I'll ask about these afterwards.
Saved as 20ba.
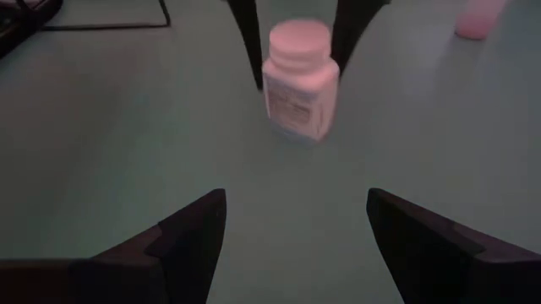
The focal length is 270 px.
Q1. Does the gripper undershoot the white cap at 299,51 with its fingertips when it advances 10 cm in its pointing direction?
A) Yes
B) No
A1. B

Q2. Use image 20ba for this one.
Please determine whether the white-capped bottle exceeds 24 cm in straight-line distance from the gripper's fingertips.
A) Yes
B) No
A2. B

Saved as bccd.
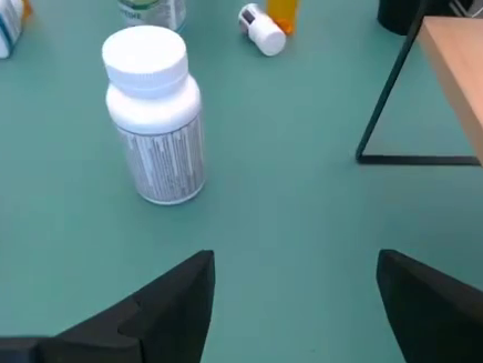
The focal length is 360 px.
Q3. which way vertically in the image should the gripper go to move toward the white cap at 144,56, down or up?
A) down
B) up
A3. B

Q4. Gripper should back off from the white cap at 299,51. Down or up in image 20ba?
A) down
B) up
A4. A

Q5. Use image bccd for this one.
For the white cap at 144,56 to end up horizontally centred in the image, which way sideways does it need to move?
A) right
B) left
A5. A

